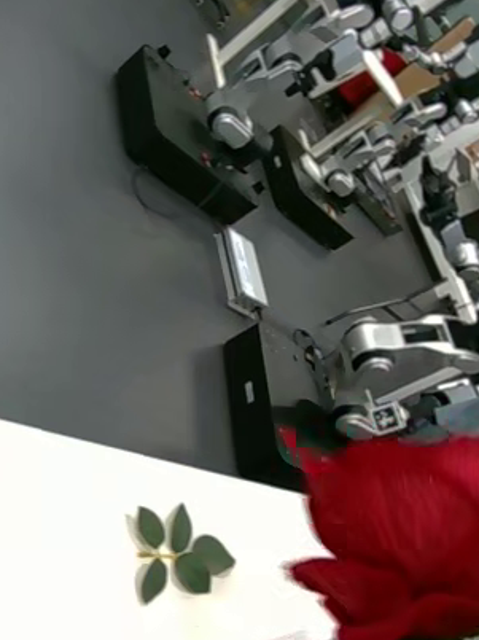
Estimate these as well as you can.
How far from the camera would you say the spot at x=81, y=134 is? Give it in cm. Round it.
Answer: The camera is 238 centimeters from the spot at x=81, y=134.
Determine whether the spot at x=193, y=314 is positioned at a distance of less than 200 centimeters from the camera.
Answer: No
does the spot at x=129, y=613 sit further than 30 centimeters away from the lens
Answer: Yes
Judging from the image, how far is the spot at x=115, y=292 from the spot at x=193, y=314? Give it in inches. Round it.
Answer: About 16 inches apart.
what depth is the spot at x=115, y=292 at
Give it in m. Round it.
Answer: Estimated at 2.08 meters.
